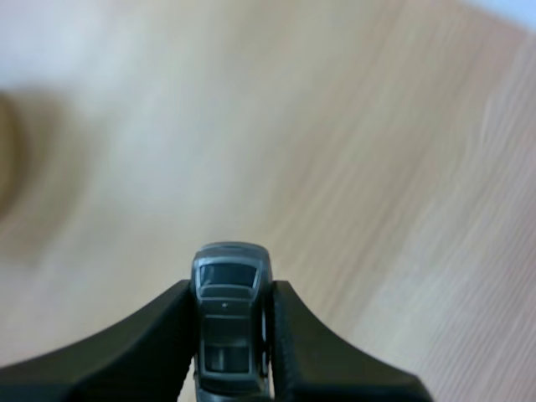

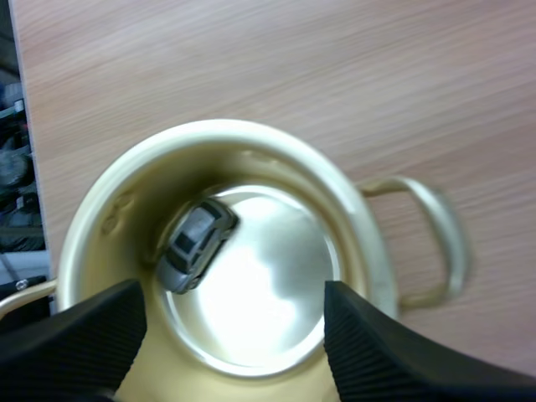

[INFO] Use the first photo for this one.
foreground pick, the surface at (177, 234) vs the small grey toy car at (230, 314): the small grey toy car at (230, 314)
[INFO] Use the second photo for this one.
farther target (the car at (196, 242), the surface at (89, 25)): the surface at (89, 25)
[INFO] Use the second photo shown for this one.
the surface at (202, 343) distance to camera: 21.6 centimetres
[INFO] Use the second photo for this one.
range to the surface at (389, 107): 20.4 centimetres
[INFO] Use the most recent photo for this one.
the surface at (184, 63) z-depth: 23.9 centimetres
